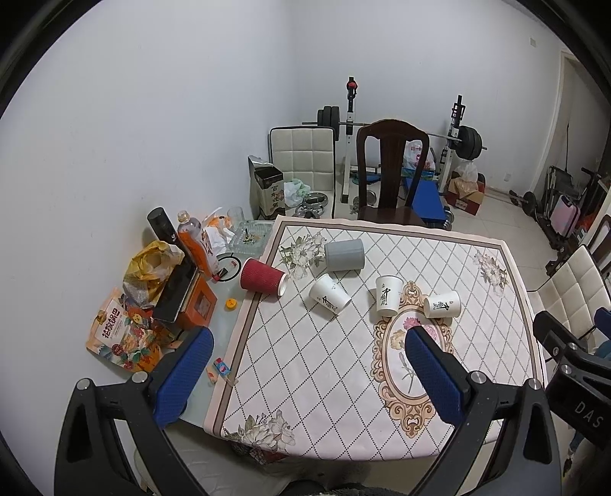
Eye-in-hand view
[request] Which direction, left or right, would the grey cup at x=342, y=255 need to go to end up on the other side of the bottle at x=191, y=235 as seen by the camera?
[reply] left
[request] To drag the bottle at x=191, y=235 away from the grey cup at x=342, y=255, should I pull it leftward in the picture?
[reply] yes
